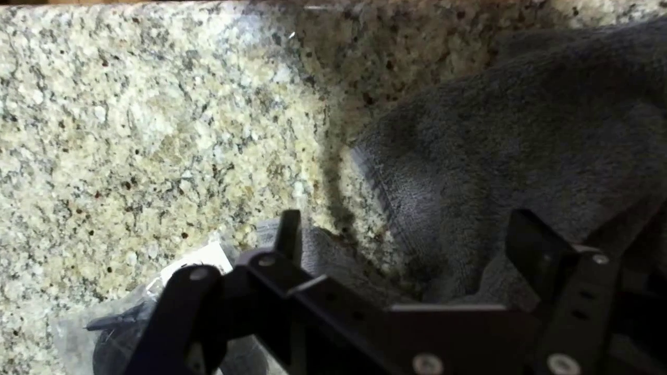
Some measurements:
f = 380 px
Input: What is the distance between the camera and pixel (x=430, y=133)?
[a] 0.168 meters
[b] 0.369 meters
[c] 0.249 meters
Output: [c] 0.249 meters
Input: Which is nearest the camera out of the speckled granite counter seen at (x=156, y=130) and the grey towel seen at (x=500, y=151)?
[a] the speckled granite counter
[b] the grey towel
Output: [b] the grey towel
Input: Pixel (x=598, y=223) or pixel (x=59, y=353): which one is farther away from the camera?
[a] pixel (x=598, y=223)
[b] pixel (x=59, y=353)
Output: [b] pixel (x=59, y=353)
Input: What depth would a depth sensor at the camera report for pixel (x=448, y=139)?
[a] 1.385 meters
[b] 0.436 meters
[c] 0.777 meters
[d] 0.245 meters
Output: [d] 0.245 meters
Input: When you look at this photo, can you tell me which of the two, pixel (x=487, y=107) or pixel (x=102, y=167), is positioned farther away from the camera that took it?
[a] pixel (x=102, y=167)
[b] pixel (x=487, y=107)
Output: [a] pixel (x=102, y=167)
Input: At what distance from the camera does pixel (x=132, y=88) appear?
[a] 0.138 meters
[b] 0.290 meters
Output: [b] 0.290 meters
